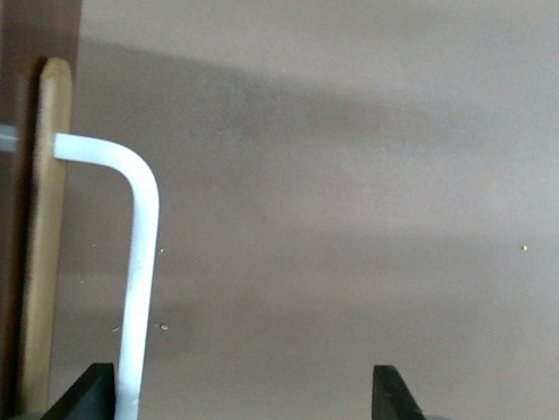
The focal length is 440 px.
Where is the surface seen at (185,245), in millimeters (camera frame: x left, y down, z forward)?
(66, 24, 303)

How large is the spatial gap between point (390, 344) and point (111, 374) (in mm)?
264

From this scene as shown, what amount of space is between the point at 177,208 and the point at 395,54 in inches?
7.82

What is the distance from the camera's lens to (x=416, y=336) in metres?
0.36

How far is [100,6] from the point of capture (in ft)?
0.91

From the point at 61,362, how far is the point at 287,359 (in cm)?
16.0

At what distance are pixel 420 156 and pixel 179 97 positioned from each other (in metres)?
0.19

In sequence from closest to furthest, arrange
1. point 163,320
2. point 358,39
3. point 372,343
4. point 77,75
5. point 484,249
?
point 77,75
point 163,320
point 358,39
point 372,343
point 484,249

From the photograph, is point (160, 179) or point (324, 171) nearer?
point (160, 179)

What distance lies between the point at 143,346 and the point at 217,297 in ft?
0.58

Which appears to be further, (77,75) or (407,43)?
(407,43)

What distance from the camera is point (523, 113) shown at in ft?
1.22

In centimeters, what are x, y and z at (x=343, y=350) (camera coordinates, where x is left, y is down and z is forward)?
(-5.1, 11.1, 34.4)

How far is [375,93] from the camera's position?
33.3 centimetres

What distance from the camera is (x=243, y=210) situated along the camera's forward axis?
31.2 centimetres

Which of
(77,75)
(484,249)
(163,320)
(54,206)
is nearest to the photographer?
(54,206)

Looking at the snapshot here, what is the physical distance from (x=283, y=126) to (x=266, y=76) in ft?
0.12

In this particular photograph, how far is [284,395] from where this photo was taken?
333mm

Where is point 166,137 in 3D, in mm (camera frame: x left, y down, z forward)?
(75, -48, 294)

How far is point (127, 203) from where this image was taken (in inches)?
11.45

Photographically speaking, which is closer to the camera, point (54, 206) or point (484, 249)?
point (54, 206)

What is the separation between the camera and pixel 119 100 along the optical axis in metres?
0.28

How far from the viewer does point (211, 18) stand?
29.6 cm
